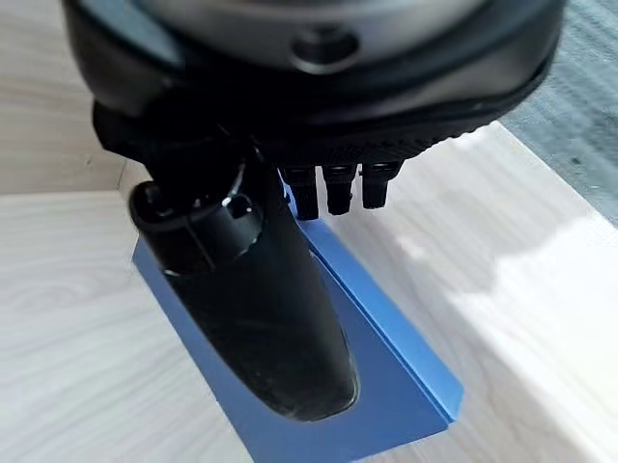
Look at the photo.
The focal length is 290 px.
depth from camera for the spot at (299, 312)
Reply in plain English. Measured from the camera, the spot at (299, 312) is 73 millimeters away.
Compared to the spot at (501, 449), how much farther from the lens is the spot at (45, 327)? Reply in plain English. Taking the spot at (501, 449) as the reference, the spot at (45, 327) is farther away by 76 millimeters.
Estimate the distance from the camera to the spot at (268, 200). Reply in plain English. Relative to the camera, the spot at (268, 200) sits at a depth of 63 millimeters.
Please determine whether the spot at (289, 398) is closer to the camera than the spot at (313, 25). no
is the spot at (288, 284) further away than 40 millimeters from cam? yes
